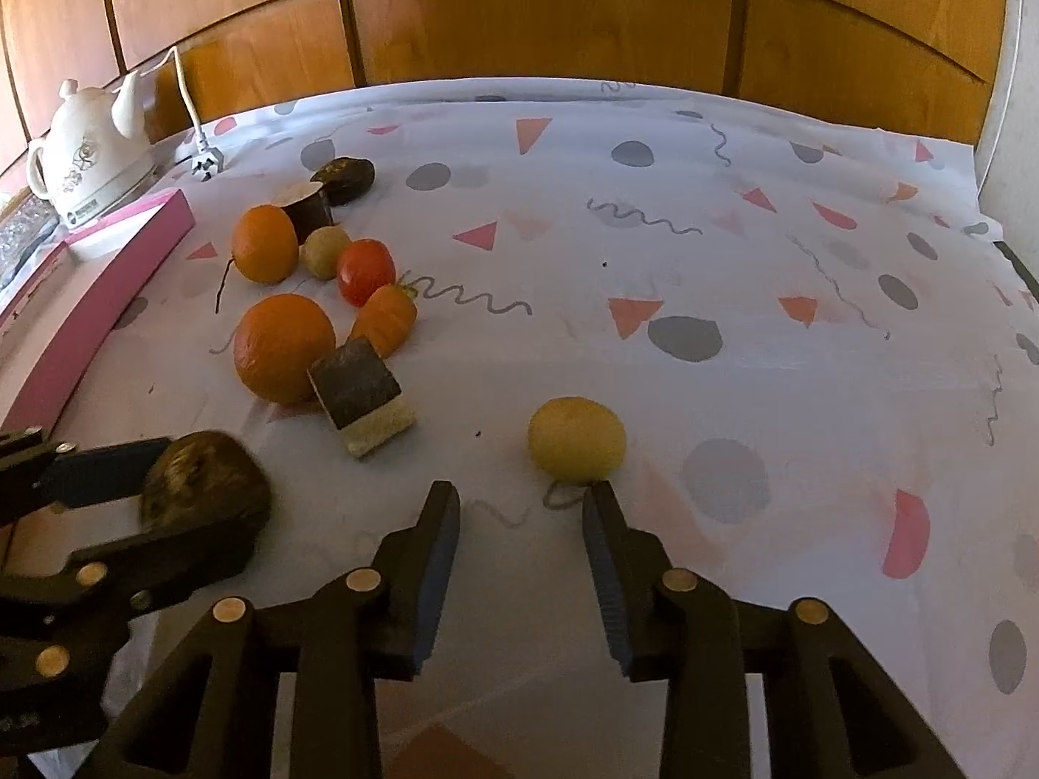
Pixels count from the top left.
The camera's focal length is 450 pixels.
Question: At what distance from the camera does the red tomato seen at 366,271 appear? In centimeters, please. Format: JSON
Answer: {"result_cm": 18.1}

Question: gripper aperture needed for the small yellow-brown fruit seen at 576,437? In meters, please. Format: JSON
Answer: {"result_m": 0.028}

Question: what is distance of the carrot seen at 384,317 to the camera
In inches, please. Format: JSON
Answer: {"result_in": 6.5}

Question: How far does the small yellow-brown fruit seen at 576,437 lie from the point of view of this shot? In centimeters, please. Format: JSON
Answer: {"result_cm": 12.2}

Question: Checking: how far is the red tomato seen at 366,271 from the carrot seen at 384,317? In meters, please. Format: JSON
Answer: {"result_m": 0.031}

